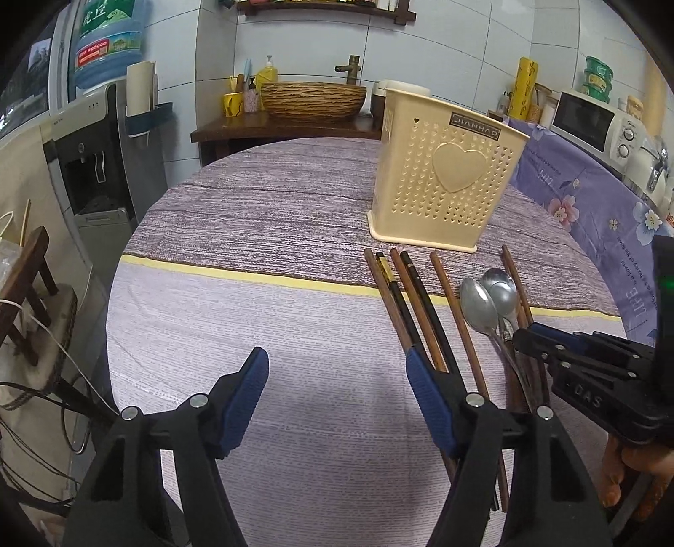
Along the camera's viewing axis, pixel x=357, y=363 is 16.9 cm out.
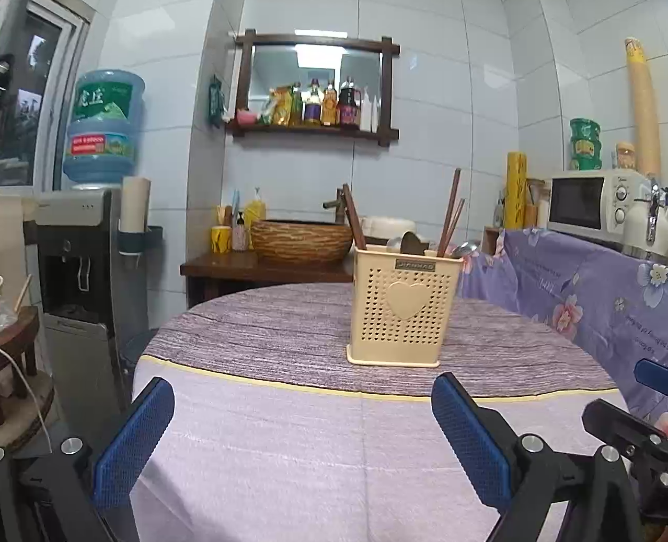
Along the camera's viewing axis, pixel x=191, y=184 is 103.2 cm out.
